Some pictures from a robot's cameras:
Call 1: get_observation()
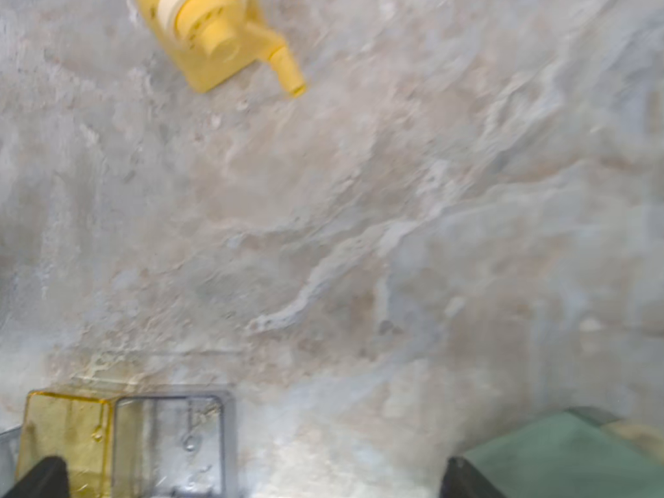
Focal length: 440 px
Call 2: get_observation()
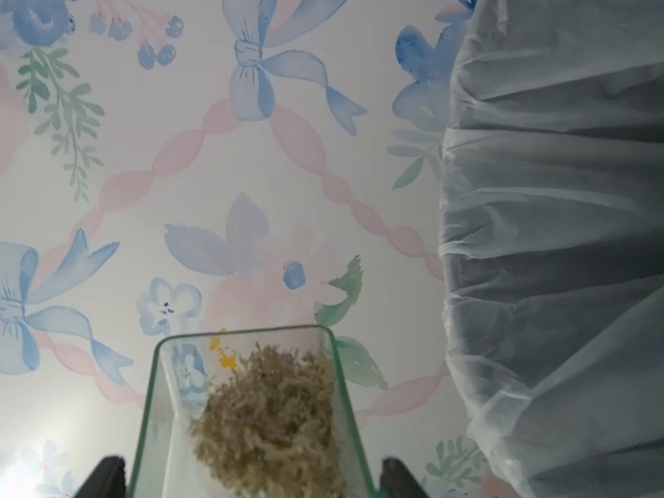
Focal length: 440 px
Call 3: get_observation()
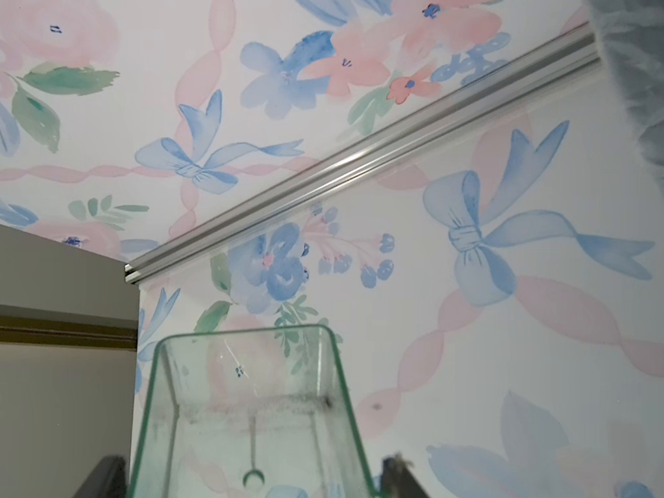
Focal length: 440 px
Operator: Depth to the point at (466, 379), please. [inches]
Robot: 18.2 inches
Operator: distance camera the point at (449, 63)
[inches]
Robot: 18.0 inches
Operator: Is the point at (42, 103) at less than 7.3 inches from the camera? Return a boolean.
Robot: False
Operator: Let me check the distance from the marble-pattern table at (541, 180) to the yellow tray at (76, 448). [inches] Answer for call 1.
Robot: 9.5 inches
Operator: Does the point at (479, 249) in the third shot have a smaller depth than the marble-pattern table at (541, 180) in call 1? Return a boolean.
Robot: False
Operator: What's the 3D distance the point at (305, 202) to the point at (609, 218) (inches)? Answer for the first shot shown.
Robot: 5.3 inches
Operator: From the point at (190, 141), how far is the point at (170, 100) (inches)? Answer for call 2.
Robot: 1.9 inches
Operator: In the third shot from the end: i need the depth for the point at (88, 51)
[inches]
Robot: 9.2 inches
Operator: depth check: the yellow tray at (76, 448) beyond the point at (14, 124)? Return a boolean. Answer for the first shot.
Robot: False
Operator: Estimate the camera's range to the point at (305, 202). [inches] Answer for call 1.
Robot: 8.6 inches
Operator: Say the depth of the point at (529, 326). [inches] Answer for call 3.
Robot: 17.7 inches
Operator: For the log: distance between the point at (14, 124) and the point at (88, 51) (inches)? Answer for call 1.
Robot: 2.4 inches
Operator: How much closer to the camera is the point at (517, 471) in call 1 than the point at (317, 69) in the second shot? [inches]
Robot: 13.0 inches
